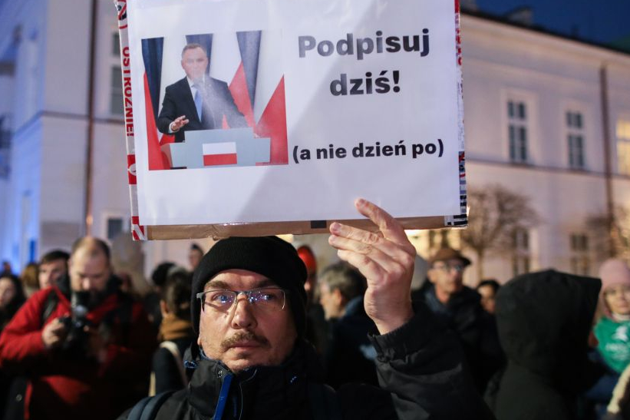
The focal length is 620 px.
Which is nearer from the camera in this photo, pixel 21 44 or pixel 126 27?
pixel 126 27

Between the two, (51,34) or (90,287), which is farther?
(51,34)

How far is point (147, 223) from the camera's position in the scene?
5.60 feet

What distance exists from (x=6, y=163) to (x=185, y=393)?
17.1 meters

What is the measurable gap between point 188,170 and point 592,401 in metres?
3.46

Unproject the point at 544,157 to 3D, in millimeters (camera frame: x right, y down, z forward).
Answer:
(7988, -1832, 22021)

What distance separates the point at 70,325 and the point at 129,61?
2031 millimetres

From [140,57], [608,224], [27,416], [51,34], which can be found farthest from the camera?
[608,224]

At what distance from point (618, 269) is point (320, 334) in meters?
2.24

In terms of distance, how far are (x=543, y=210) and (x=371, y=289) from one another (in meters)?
21.6

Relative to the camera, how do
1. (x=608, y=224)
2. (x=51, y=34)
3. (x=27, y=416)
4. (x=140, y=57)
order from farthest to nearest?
(x=608, y=224) → (x=51, y=34) → (x=27, y=416) → (x=140, y=57)

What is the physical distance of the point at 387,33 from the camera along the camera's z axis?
1628 millimetres

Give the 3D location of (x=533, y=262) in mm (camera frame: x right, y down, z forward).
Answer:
(7164, 1708, 20785)

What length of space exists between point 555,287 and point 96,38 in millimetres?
14330

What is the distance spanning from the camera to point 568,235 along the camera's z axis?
71.4 feet

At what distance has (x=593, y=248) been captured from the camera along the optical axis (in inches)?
863

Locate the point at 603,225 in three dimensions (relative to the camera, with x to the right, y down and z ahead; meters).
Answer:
(9.99, 0.52, 22.06)

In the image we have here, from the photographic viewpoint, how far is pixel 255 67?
5.43 ft

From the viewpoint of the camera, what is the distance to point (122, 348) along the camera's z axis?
359 cm

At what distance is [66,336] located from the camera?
327 centimetres

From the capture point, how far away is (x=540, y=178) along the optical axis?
71.2 feet

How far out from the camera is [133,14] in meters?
1.69

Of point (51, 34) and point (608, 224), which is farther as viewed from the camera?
point (608, 224)
